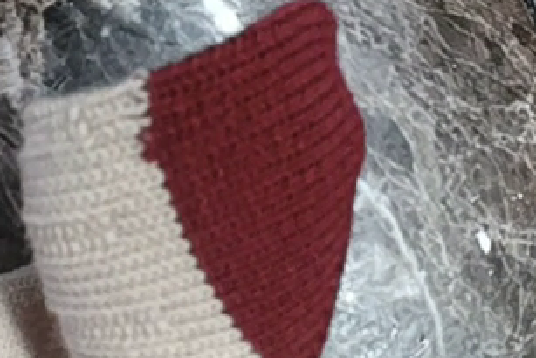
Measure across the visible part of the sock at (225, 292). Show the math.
True size ~ 3.6 cm
Opposite edges: (63, 337), (343, 261)
Apparent size = sqrt((343 - 63)**2 + (337 - 261)**2) = 290 px
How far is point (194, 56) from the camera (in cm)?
6.1
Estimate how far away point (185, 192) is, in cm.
6.1
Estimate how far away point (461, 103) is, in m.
0.125
